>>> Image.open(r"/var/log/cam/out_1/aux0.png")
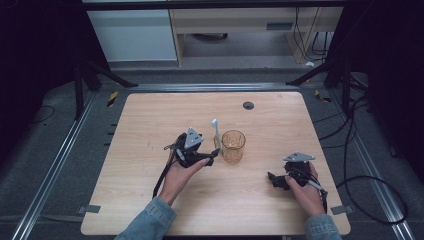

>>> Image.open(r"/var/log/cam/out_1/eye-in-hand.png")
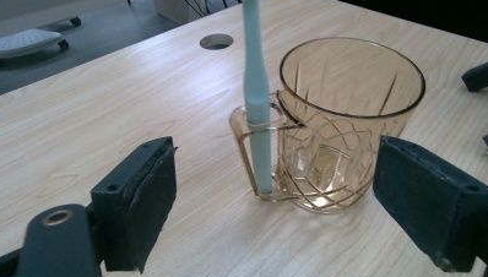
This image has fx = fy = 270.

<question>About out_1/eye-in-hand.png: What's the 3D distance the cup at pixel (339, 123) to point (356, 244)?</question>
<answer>Close to 9.9cm.</answer>
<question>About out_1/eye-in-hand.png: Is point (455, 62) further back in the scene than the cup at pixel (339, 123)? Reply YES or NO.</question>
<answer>YES</answer>
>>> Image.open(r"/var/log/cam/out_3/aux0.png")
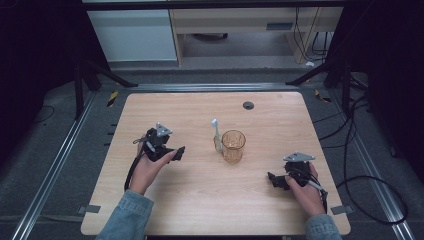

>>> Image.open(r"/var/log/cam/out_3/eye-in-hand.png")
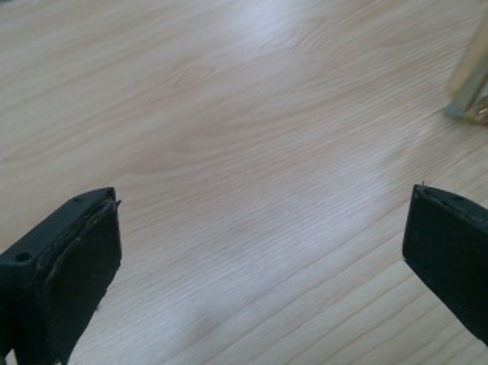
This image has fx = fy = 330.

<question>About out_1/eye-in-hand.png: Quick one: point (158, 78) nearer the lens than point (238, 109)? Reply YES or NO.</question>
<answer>NO</answer>
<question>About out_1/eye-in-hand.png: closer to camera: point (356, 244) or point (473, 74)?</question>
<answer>Point (356, 244) is the nearer one.</answer>
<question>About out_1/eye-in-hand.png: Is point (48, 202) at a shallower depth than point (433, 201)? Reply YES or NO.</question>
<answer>NO</answer>
